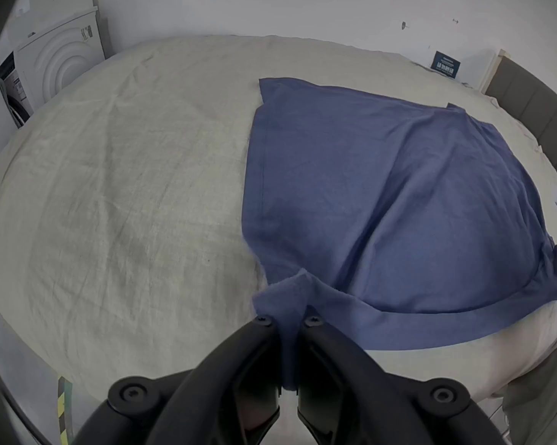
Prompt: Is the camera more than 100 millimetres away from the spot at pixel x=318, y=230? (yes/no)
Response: yes

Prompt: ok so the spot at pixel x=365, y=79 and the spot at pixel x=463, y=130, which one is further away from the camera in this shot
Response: the spot at pixel x=365, y=79

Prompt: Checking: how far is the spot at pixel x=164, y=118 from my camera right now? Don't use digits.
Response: two hundred eighty-nine millimetres

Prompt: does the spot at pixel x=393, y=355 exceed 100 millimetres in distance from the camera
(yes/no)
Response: yes

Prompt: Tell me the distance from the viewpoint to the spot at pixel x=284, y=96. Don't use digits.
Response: three hundred twenty-five millimetres

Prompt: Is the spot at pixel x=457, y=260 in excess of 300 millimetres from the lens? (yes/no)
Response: no

